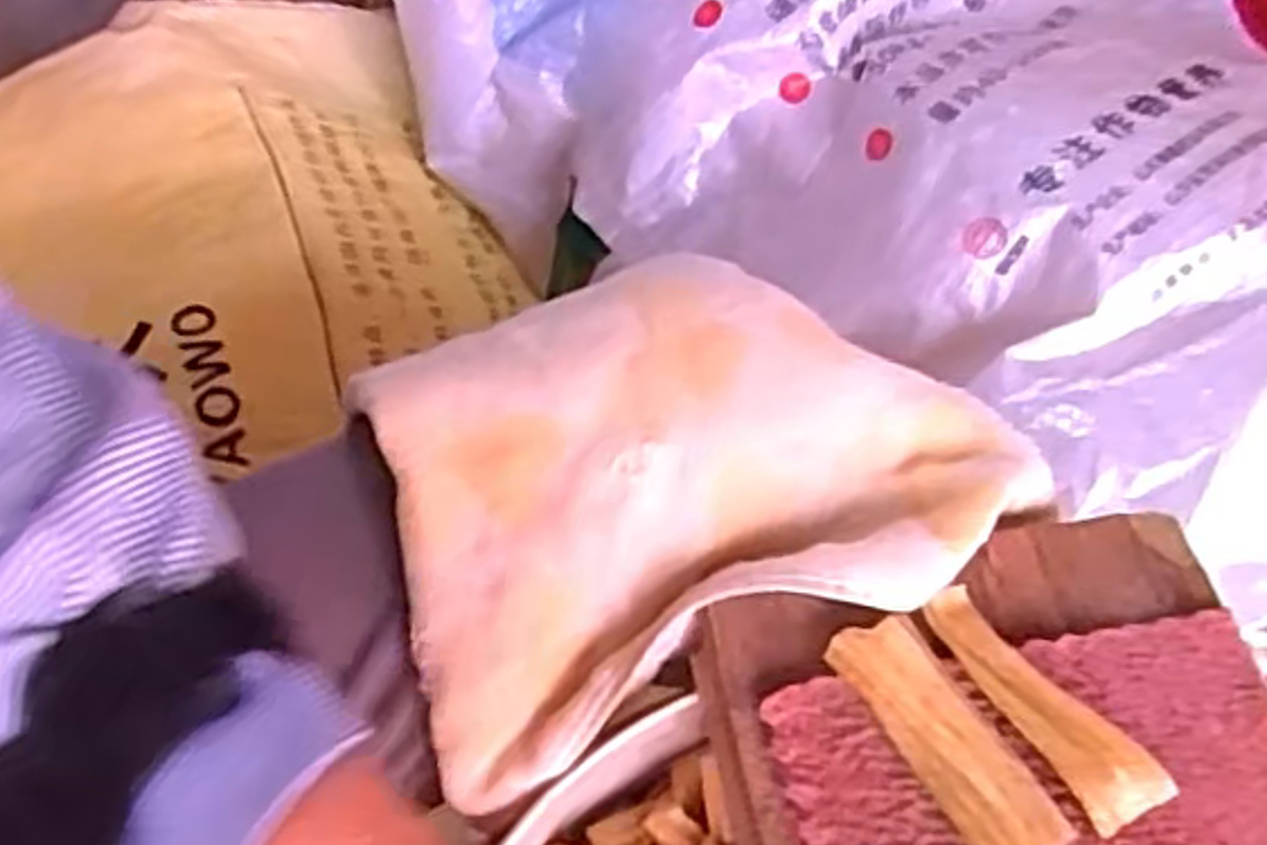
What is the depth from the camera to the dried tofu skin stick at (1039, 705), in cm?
36.8
